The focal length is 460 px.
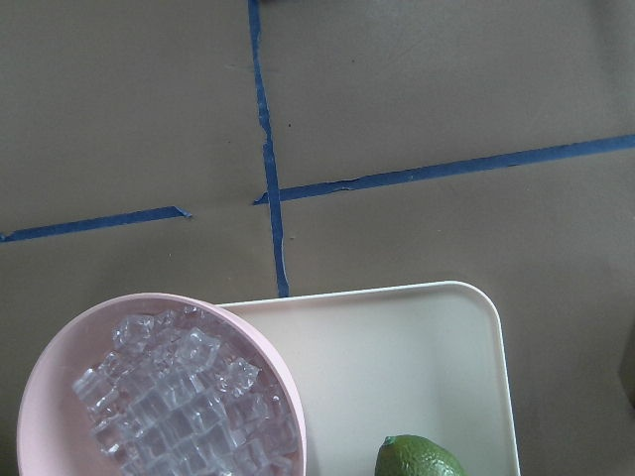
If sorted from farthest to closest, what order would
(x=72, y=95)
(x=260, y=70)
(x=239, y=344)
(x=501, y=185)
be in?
(x=72, y=95), (x=260, y=70), (x=501, y=185), (x=239, y=344)

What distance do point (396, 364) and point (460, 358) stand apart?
49 millimetres

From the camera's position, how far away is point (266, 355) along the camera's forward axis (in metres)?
0.289

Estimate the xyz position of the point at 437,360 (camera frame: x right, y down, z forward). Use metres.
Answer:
(0.092, 0.096, 0.356)

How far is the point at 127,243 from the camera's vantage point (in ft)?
1.367

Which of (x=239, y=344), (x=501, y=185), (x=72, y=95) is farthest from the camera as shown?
(x=72, y=95)

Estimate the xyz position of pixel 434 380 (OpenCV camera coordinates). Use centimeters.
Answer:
(8.9, 11.2, 35.6)

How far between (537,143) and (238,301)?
0.893 ft

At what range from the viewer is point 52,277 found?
1.413 ft

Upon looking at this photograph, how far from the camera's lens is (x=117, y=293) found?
1.366 ft

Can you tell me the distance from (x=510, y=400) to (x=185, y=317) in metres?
0.253

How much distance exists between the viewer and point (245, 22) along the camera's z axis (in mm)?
404

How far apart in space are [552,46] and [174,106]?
1.043 ft

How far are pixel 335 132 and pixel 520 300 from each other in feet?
0.650

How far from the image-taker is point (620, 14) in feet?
1.133

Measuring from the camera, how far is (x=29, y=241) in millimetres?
437

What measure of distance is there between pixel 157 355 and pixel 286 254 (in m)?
0.127

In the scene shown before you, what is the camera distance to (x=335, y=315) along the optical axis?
37.3cm

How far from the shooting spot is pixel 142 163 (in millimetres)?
417

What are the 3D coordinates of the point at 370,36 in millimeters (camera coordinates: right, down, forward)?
(43, -167, 382)

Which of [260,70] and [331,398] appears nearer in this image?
[331,398]

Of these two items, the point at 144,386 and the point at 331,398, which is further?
the point at 331,398

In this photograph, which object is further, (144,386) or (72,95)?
(72,95)
